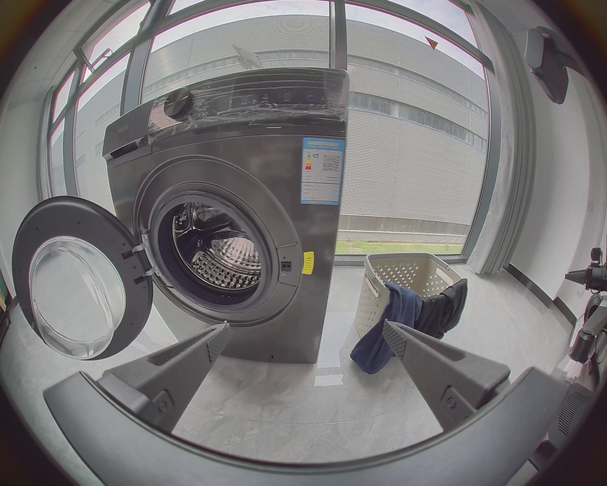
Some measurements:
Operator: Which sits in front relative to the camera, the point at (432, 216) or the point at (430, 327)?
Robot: The point at (430, 327)
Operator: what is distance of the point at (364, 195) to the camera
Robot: 41.7 inches
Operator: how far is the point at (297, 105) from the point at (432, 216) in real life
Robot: 55.4 inches
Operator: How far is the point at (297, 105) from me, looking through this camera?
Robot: 8.0 inches
